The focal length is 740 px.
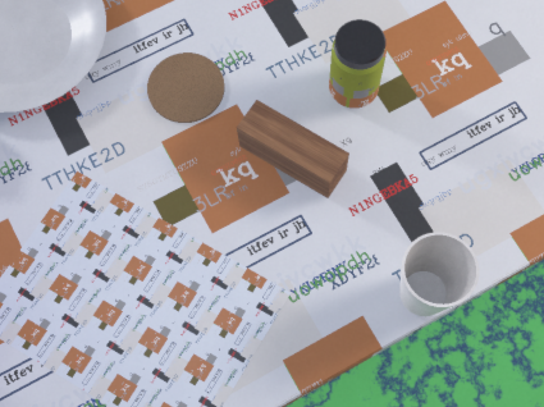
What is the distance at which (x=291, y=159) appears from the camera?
0.842 metres

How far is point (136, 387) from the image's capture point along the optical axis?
81.0 centimetres

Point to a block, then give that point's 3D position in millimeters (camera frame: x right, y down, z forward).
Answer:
(292, 149), at (23, -61, 847)

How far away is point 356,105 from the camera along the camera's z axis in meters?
0.906

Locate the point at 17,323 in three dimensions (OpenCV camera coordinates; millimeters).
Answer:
(-287, 136, 840)

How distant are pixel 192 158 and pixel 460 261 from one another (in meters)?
0.342

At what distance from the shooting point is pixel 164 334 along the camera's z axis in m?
0.829

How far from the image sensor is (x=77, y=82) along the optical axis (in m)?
0.916

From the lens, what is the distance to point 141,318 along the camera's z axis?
0.837 meters

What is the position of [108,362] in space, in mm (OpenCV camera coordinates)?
(-182, 178, 820)

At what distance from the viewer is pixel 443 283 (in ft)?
2.738

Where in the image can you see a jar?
(357,63)

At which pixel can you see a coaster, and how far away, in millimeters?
[186,87], 932 millimeters

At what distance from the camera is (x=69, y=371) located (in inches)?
32.23
